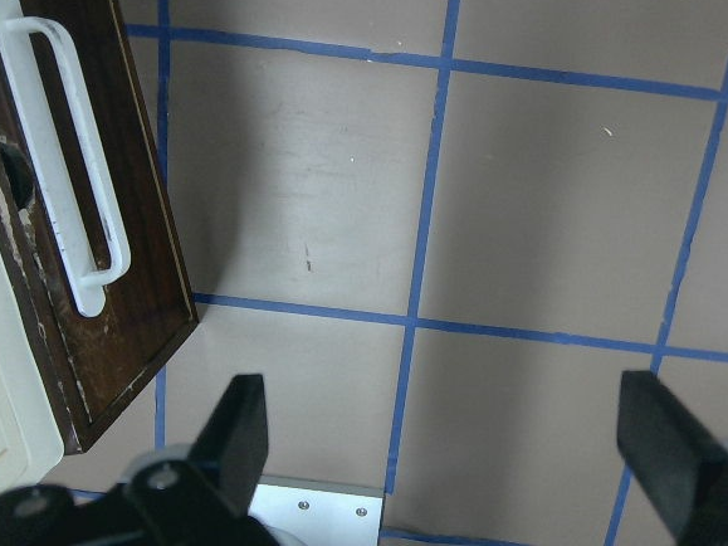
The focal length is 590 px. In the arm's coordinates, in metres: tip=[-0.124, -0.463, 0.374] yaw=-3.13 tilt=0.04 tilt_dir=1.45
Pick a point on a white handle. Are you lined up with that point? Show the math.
White handle: at (13, 29)
Spot straight below the gripper: (423, 181)
Gap right in the picture: about -0.236 m
Gap up in the picture: about 0.115 m
Picture right, in the arm's axes = (cos(yaw), sin(yaw)) = (cos(-3.13), sin(-3.13)) = (-1.000, -0.012)
Picture up, in the arm's axes = (-sin(yaw), cos(yaw)) = (0.012, -1.000)
Move = gap right * picture right + gap up * picture up = -0.236 * (-1.000, -0.012) + 0.115 * (0.012, -1.000) = (0.237, -0.112) m
New position = tip + move = (-0.124, -0.463) + (0.237, -0.112) = (0.113, -0.575) m
Distance to move = sqrt(0.237^2 + (-0.112)^2) = 0.262 m
Lined up (within 0.02 m)? 0.262 >= 0.02, so no
